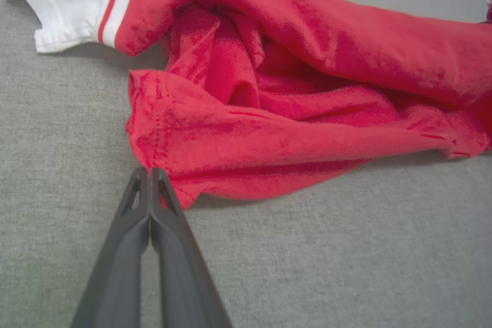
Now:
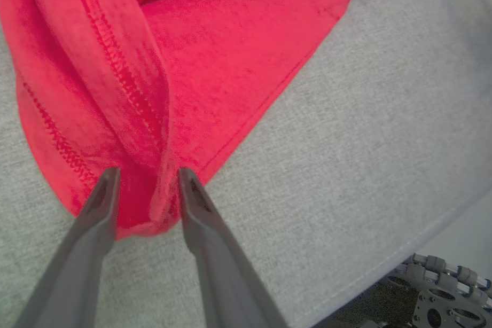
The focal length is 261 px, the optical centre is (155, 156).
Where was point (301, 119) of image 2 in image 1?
[429, 273]
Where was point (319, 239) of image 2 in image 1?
out of view
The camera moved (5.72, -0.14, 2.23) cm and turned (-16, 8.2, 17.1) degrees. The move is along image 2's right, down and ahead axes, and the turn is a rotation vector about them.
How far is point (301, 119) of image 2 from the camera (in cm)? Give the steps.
Match in image 1: (429, 273)
Lens distortion: too large to triangulate
Depth ≈ 13.8 cm
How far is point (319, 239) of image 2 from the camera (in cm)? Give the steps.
Match in image 1: out of view, so can't triangulate
Depth ≈ 12.6 cm
